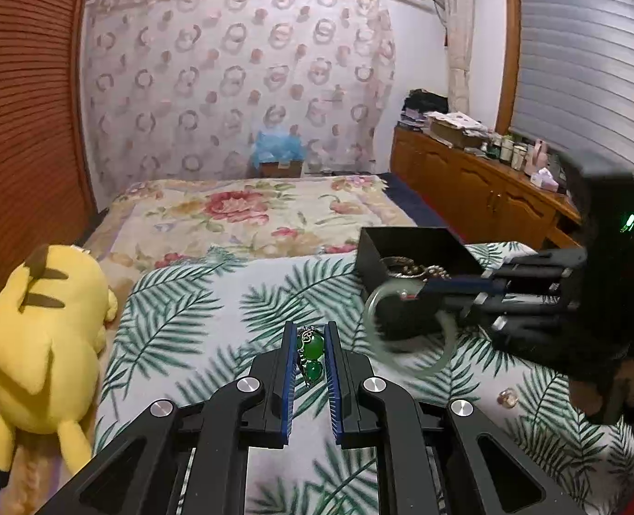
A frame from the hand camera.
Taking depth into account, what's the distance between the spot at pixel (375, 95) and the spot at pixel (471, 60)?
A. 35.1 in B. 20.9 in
A.
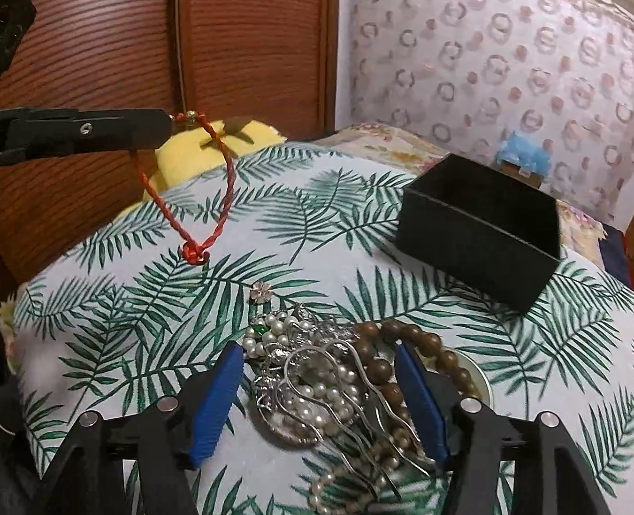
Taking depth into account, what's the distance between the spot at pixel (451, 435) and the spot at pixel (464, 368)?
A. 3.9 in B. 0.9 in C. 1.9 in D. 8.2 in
A.
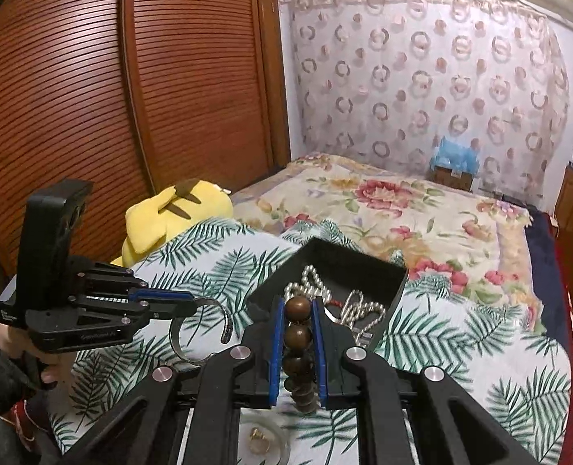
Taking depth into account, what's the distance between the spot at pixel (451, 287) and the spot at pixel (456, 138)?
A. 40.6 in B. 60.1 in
B.
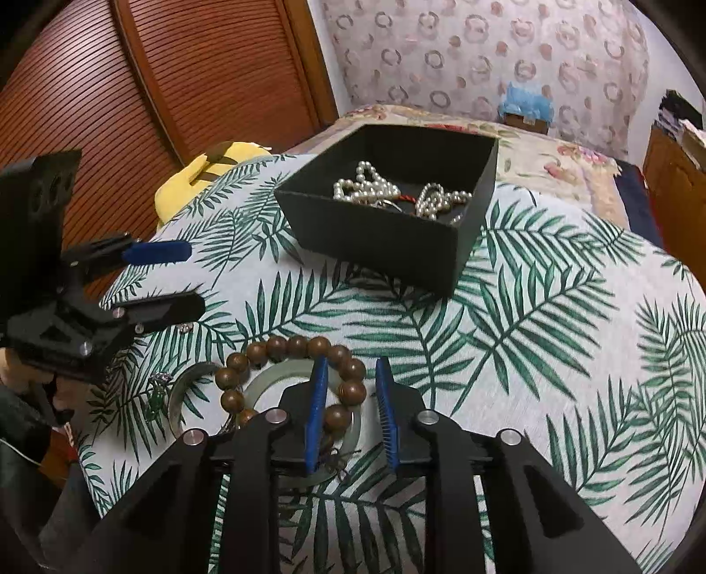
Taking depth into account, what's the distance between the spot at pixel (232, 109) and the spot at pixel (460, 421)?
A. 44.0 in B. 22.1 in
A.
